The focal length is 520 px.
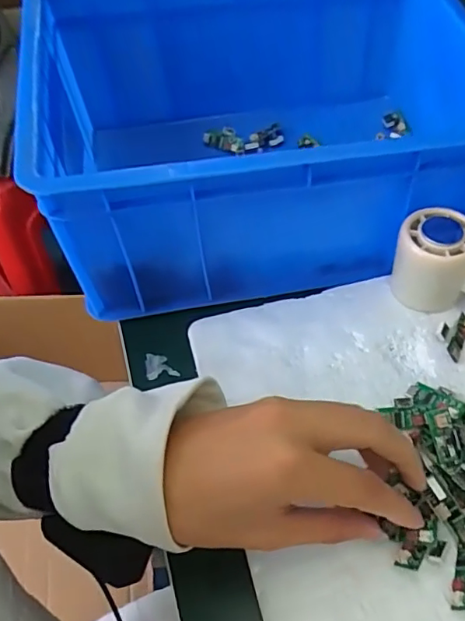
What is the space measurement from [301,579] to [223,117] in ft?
1.51

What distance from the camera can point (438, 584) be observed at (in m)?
0.25

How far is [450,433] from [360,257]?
16.5cm

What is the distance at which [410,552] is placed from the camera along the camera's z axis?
0.26m

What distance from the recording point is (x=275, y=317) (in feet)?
1.30

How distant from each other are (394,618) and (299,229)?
26.0 cm

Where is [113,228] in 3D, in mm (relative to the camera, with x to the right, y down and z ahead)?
(-72, -49, 357)

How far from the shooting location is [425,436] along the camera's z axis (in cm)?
30.6

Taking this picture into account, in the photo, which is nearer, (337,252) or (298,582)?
(298,582)

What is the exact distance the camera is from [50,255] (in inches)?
45.02

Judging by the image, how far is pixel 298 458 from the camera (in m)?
0.22

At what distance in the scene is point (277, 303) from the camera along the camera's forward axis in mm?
406

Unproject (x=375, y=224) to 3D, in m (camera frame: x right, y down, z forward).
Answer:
(0.107, -0.061, 0.385)

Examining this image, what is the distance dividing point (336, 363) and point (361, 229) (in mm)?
102

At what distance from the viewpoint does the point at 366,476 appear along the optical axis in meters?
0.23

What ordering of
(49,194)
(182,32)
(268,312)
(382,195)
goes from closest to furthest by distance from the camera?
(49,194) → (382,195) → (268,312) → (182,32)

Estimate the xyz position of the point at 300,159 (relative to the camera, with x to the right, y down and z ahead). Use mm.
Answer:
(44, -88, 327)

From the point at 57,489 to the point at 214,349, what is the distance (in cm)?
16.2

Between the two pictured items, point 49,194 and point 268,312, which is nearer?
point 49,194

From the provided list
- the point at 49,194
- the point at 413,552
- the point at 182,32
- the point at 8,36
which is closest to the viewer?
the point at 413,552

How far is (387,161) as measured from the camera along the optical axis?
0.34 meters

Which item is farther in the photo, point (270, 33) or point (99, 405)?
point (270, 33)

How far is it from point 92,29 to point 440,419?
1.394 feet
